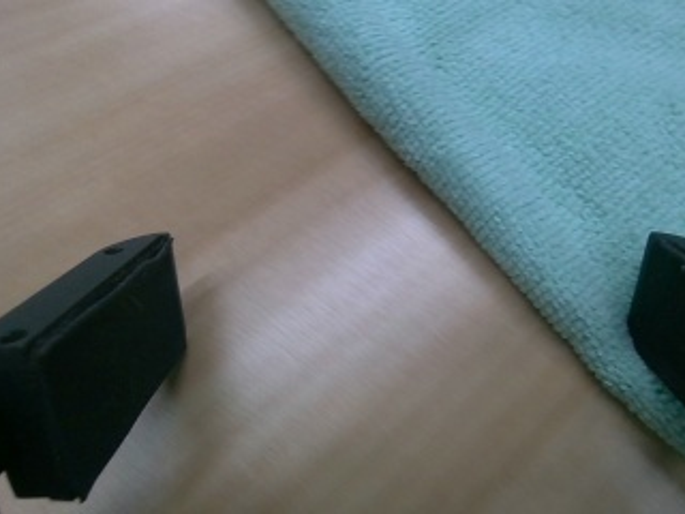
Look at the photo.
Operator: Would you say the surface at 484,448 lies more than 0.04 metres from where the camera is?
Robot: yep
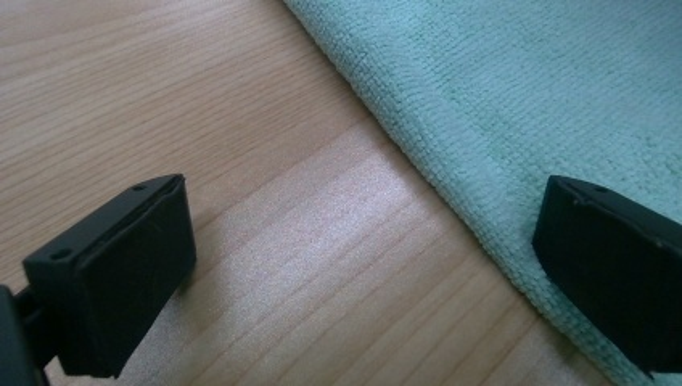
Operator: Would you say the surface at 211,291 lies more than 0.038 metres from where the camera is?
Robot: yep
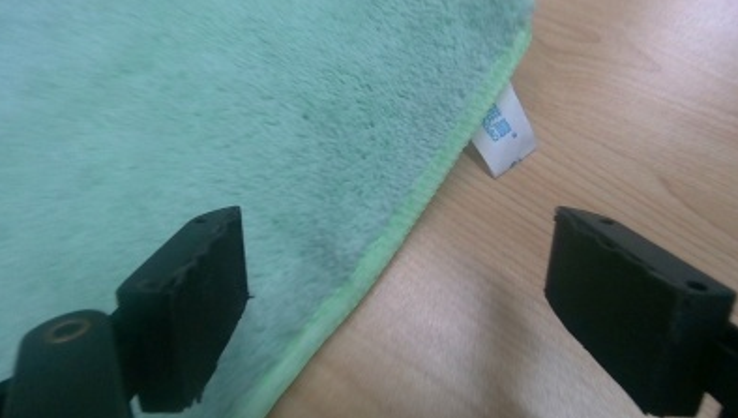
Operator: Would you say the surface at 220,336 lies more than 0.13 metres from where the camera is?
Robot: nope
